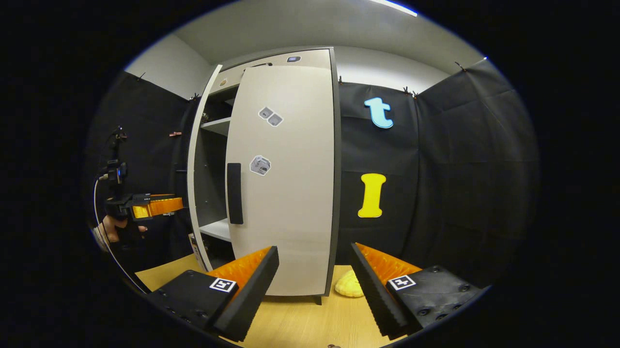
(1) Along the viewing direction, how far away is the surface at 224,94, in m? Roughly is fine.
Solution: 0.47
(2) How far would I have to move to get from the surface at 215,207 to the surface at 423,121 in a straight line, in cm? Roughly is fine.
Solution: 138
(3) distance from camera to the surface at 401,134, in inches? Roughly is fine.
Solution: 36
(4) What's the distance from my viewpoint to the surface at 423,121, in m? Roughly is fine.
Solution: 0.83
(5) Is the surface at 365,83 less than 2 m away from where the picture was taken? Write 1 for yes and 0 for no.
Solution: 1
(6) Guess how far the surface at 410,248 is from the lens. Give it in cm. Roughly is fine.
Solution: 84
